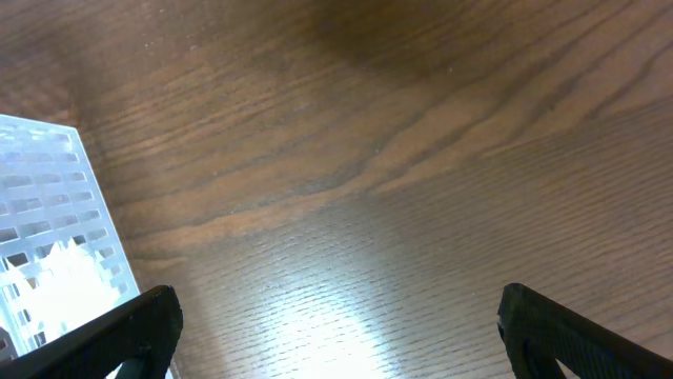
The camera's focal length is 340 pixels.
In this image, the depth of the surface at [627, 362] is roughly 5.8 centimetres.
Relative to the camera, the surface at [380, 299] sits at a depth of 23.8 centimetres.
The distance separating the surface at [40, 107] and the surface at [171, 176] is roughly 10.8 centimetres.
